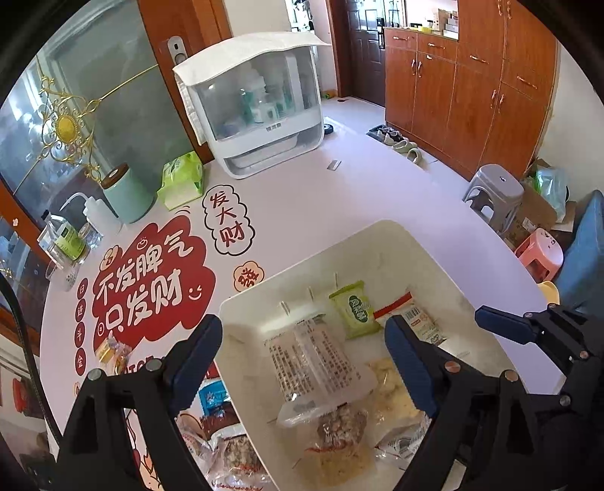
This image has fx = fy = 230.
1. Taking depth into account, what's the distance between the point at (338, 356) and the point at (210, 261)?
~10.4 inches
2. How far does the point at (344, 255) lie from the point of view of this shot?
That's 10.4 inches.
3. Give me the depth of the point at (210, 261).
I'd say 14.6 inches.
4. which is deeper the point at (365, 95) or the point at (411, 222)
Probably the point at (365, 95).
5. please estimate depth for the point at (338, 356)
The depth is 8.1 inches.
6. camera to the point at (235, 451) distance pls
Close to 7.1 inches.
